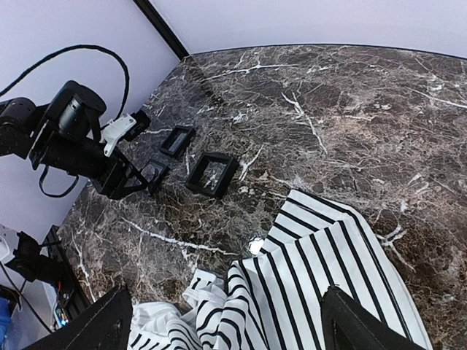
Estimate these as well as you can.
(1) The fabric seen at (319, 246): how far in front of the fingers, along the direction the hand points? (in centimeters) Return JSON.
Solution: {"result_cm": 14.0}
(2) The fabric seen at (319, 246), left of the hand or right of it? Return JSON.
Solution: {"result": "right"}
